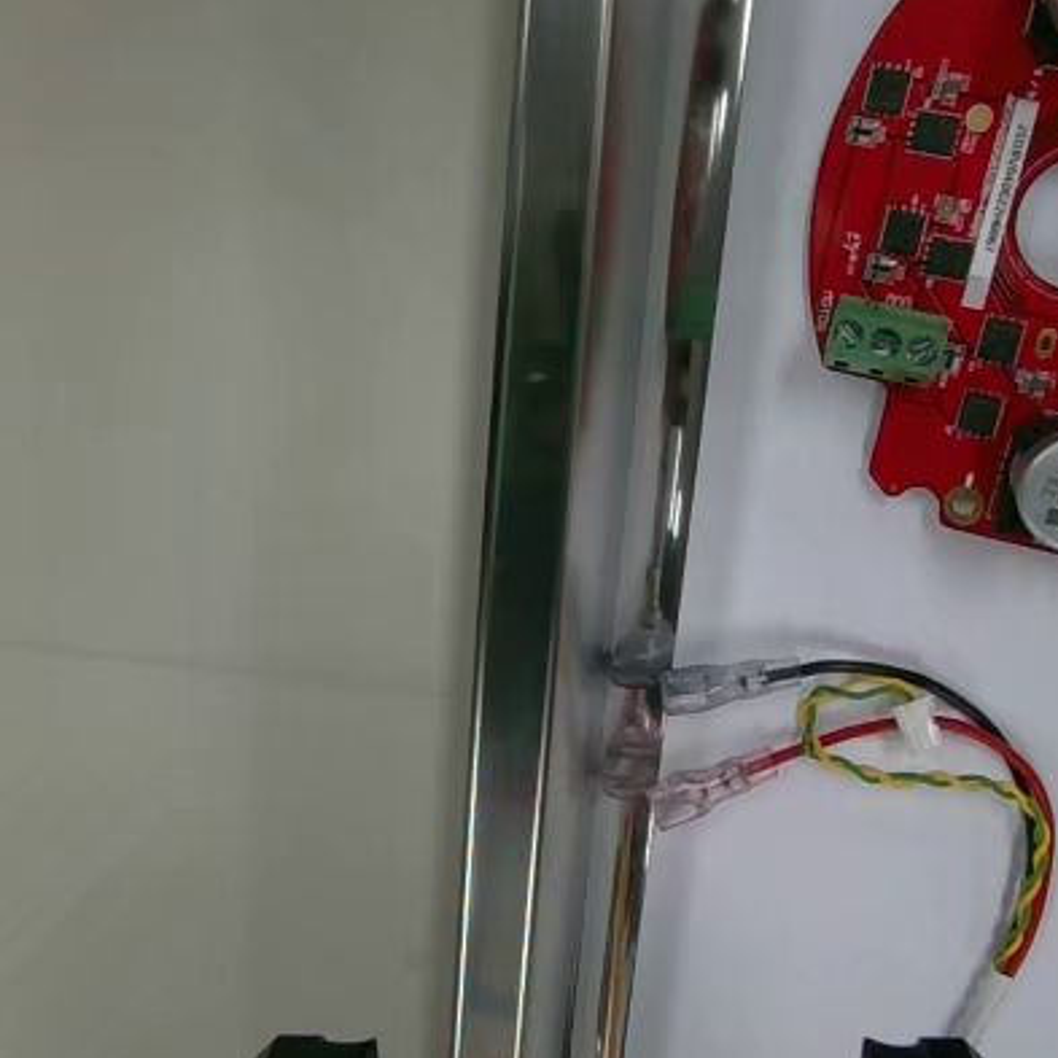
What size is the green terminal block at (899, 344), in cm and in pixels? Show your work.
Physical span ≈ 1.6 cm
Endpoints: (831, 331), (945, 354)
Apparent span = √((945 − 831)² + (354 − 331)²) = 116 px
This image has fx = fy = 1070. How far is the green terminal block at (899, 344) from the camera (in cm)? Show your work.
Distance = focal length × physical span ÷ apparent span = 1070 × 1.6 ÷ 116 = 14.8 cm
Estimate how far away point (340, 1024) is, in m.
0.200
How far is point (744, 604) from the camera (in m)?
0.169
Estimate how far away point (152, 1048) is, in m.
0.206
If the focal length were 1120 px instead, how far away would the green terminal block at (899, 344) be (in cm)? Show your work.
Distance = focal length × physical span ÷ apparent span = 1120 × 1.6 ÷ 116 = 15.4 cm
